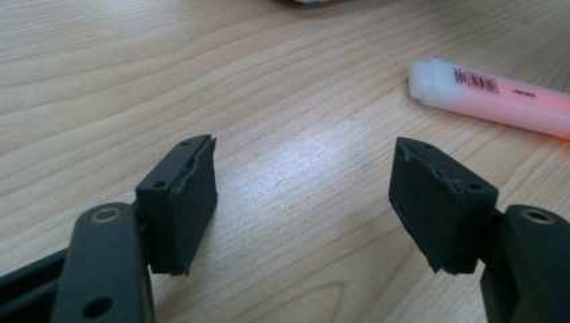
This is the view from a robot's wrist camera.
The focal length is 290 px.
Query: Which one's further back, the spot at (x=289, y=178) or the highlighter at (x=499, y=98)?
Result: the highlighter at (x=499, y=98)
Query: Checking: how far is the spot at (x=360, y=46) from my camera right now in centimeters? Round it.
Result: roughly 16cm
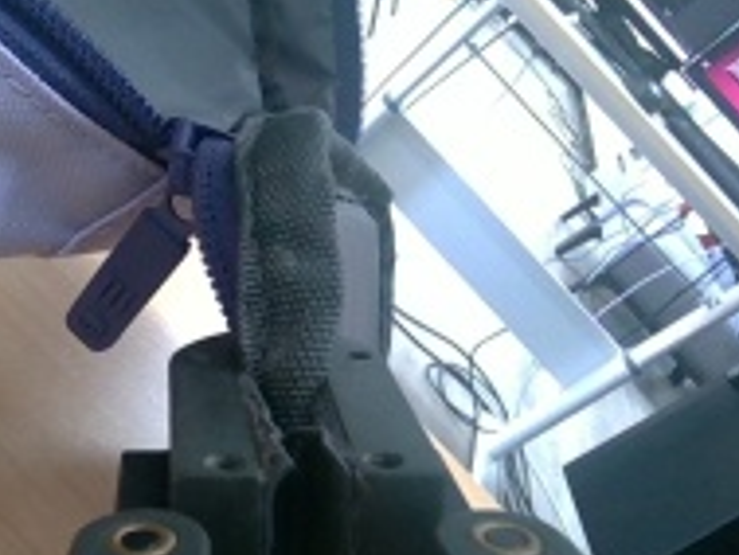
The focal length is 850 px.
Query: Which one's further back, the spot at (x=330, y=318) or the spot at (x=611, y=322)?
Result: the spot at (x=611, y=322)
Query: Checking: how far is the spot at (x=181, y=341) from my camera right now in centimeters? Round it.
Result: roughly 32cm
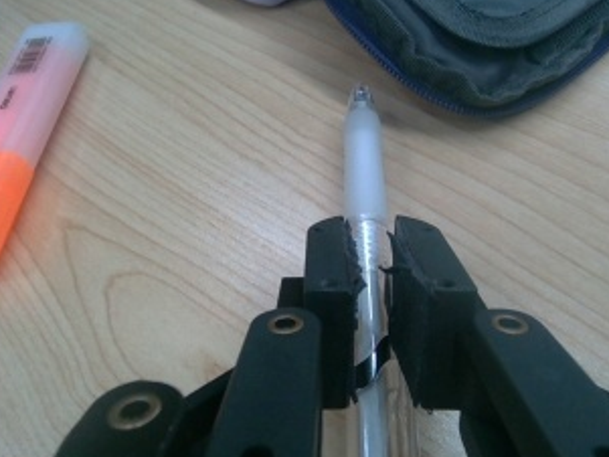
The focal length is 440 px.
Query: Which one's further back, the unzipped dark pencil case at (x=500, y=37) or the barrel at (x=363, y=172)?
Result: the unzipped dark pencil case
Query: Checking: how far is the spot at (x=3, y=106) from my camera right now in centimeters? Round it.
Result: roughly 16cm
